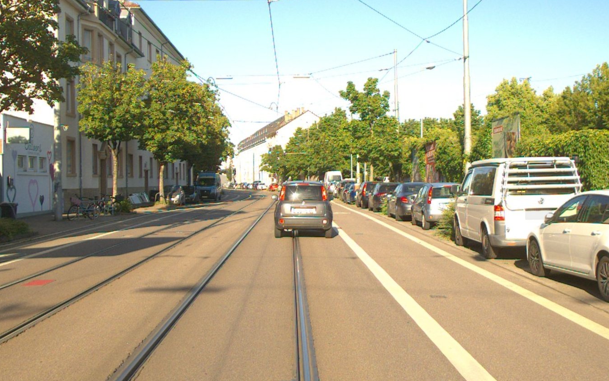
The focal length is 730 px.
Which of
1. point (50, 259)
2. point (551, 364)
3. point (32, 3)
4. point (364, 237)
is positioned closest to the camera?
point (551, 364)

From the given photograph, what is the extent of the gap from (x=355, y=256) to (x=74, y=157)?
2896 cm

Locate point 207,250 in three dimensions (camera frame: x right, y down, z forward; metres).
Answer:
(-2.23, 1.31, 16.86)

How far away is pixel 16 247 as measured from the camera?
19960mm

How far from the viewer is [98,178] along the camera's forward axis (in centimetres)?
4410

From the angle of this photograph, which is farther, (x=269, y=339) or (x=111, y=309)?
(x=111, y=309)

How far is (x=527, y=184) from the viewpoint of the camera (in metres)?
16.8

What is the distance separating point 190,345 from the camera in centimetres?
690

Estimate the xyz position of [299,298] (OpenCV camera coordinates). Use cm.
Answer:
(-7, 137, 974)

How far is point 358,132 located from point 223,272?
35.5 meters

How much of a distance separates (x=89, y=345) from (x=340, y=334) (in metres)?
2.45

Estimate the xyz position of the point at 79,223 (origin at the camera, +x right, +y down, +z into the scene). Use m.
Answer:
(-9.39, 1.31, 30.68)

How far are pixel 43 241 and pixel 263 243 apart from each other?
24.5 feet

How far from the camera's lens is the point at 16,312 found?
905 cm

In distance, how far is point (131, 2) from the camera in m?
15.9

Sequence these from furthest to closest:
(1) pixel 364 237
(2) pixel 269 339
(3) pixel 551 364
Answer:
(1) pixel 364 237, (2) pixel 269 339, (3) pixel 551 364

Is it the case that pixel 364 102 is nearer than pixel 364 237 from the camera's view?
No

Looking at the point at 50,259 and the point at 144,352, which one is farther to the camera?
the point at 50,259

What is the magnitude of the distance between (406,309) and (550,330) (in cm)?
179

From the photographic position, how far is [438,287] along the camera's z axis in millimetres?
10969

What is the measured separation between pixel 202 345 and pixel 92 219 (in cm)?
2750

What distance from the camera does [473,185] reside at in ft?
55.4

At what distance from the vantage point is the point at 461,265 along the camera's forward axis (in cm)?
1405
